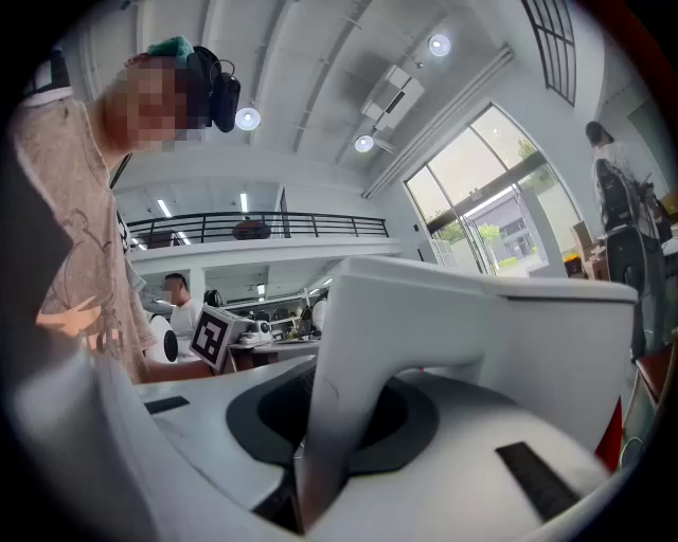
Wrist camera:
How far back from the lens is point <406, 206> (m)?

Approximately 3.81 meters.

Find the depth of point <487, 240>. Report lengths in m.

Roughly 2.64 meters from the viewpoint.

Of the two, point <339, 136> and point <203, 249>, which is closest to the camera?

Closer: point <203, 249>

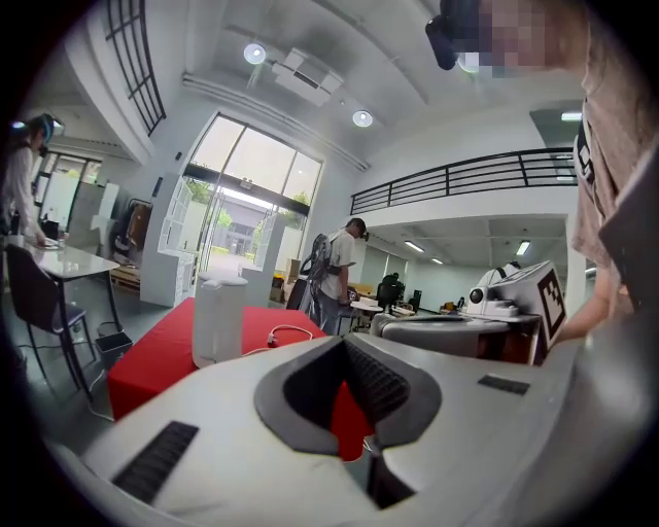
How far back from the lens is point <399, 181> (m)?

Approximately 3.20 meters.

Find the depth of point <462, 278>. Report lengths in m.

Roughly 5.05 meters from the viewpoint.

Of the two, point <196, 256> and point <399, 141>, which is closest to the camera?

Closer: point <196, 256>

